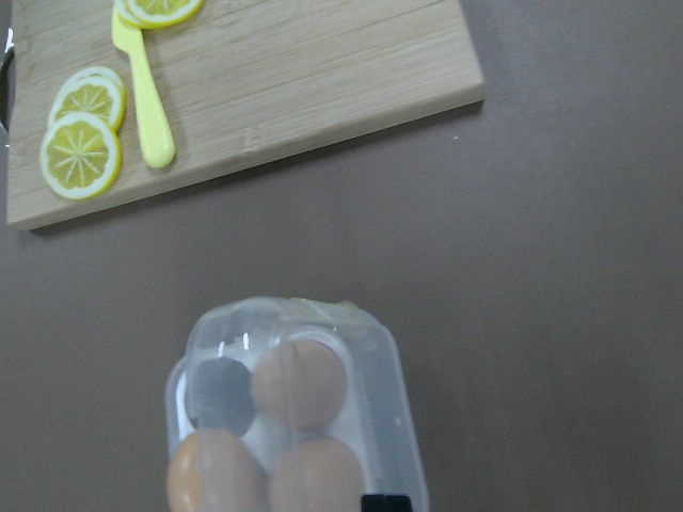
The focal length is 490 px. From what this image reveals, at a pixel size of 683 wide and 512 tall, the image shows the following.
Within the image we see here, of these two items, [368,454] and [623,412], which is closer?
[368,454]

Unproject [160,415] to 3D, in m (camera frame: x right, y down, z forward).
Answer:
(-0.109, 0.097, 0.296)

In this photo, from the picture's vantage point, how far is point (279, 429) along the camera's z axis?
15.5cm

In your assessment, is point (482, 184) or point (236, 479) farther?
point (482, 184)

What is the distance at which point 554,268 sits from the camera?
0.26 m

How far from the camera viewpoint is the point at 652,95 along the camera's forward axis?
0.894 feet

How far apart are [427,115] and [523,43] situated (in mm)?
73

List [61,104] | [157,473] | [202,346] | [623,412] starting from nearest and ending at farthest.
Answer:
[202,346]
[623,412]
[157,473]
[61,104]

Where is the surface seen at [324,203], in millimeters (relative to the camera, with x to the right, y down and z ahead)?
(-11, -32, 305)

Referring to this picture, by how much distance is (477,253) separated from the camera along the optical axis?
10.82 inches

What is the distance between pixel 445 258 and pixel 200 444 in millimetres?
171

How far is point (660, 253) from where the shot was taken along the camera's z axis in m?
0.25

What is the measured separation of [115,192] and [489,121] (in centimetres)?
24.2

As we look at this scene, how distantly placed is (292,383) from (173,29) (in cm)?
29.1

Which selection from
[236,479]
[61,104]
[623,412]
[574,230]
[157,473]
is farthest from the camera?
[61,104]

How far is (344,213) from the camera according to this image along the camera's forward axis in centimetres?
30.0

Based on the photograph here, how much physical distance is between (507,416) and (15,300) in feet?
1.08

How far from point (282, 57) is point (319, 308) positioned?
165 millimetres

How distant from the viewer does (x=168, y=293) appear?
1.035 ft

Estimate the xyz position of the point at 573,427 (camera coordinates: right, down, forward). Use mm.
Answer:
(113, 85, 242)

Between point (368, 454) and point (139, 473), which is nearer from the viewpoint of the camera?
point (368, 454)

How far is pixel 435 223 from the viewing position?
285 mm

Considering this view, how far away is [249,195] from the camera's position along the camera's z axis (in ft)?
1.05
